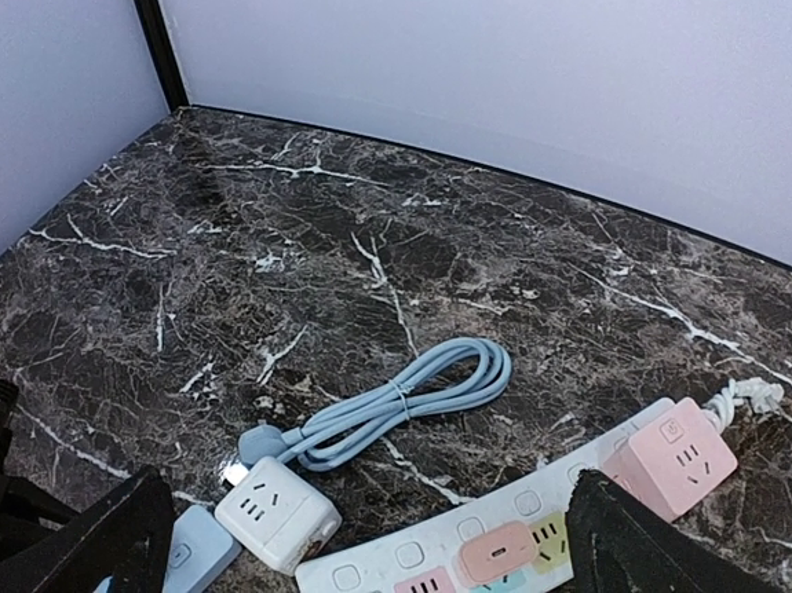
Input: If a laser pointer's dot moved from the plug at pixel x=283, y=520 to the white power strip on a screen displaying this picture, would it travel right or left?
Output: right
Input: If the plug were exchanged with the white power strip, would the plug have to travel leftward in the camera's view?
Output: no
